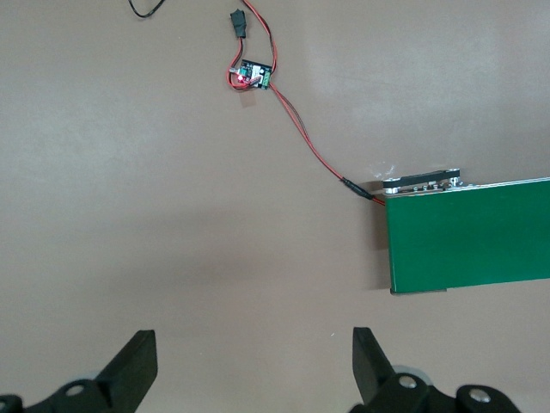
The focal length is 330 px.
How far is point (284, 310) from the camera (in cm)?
59.9
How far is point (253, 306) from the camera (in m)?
0.60
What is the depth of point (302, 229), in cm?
57.0
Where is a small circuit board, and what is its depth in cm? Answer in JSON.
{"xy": [253, 72], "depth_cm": 51.7}
